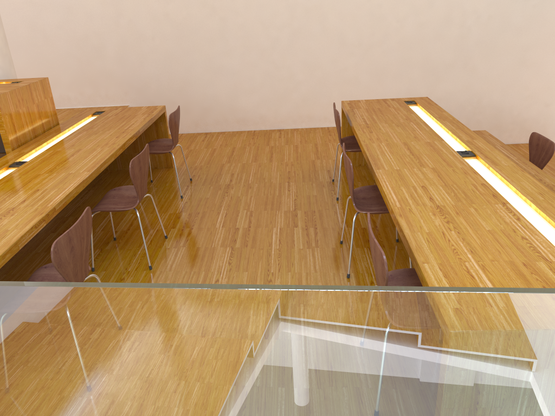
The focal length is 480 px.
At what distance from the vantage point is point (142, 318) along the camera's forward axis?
1.40 metres

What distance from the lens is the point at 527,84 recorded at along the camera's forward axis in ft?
18.2

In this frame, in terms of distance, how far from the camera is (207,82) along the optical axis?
18.5 ft

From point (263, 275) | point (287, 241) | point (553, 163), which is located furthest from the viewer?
point (553, 163)

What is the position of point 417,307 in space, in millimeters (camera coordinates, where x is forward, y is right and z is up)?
(1293, 376, -268)

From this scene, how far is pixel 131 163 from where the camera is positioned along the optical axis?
2706mm

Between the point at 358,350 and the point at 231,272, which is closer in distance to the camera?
the point at 358,350

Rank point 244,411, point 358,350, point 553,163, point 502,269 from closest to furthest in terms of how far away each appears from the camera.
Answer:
point 358,350, point 244,411, point 502,269, point 553,163

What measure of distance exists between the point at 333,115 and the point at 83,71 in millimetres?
2982

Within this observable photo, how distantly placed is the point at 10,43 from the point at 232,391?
554cm

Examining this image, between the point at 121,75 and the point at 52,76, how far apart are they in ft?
2.68

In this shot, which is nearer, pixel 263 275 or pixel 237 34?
pixel 263 275

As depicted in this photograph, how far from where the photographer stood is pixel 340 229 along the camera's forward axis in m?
3.31

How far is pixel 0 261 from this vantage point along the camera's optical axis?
193cm

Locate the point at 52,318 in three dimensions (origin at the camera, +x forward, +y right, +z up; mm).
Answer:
(1439, -672, -330)

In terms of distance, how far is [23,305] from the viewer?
143 cm

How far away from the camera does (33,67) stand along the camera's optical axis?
18.4ft

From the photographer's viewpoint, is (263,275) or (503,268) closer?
(503,268)

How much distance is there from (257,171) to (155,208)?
1.48m

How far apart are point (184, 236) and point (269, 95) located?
2.85 m

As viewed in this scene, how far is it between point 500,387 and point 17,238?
193cm

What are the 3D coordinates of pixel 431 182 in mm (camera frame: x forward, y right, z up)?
(2411, 773, 129)

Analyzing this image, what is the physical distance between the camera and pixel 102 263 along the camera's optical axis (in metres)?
3.05
